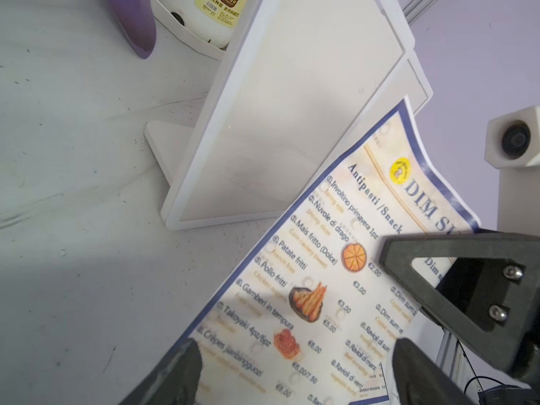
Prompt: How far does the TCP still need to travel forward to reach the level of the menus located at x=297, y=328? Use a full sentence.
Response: In the pointing direction, the distance still to close between the jaws and the menus located at x=297, y=328 is 2.6 centimeters.

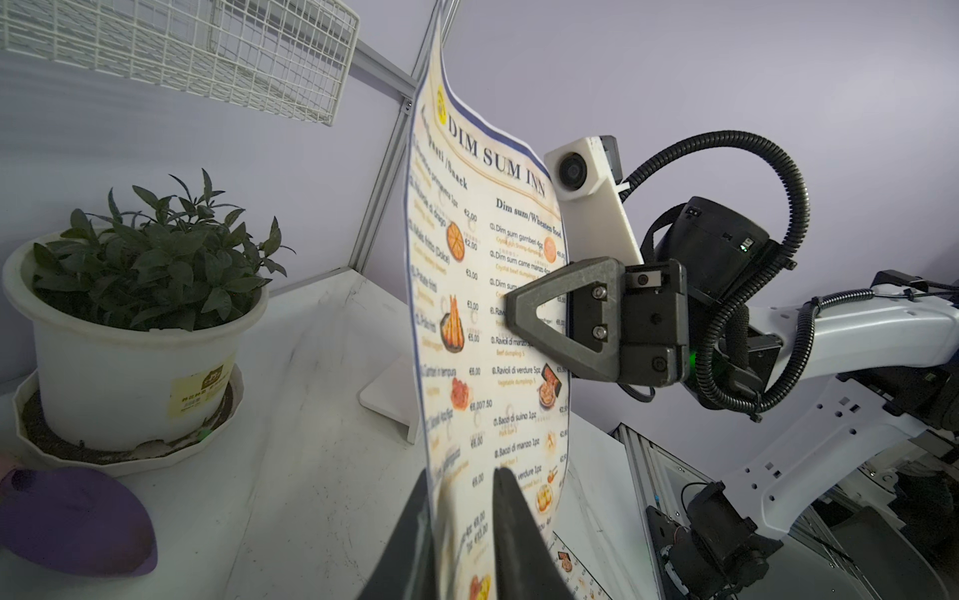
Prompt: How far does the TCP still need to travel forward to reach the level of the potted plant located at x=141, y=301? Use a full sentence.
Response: In the pointing direction, the distance still to close between the jaws and the potted plant located at x=141, y=301 is 16.9 centimeters.

